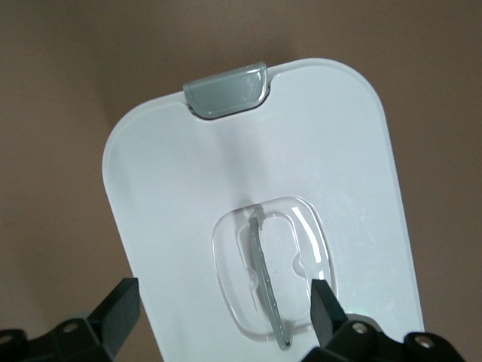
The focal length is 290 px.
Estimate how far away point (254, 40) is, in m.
0.358
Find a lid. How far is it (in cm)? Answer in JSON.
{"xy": [248, 204], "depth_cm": 23.7}
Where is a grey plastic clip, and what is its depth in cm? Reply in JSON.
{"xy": [227, 93], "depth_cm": 21.8}
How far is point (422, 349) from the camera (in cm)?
9.1
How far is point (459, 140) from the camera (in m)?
0.384
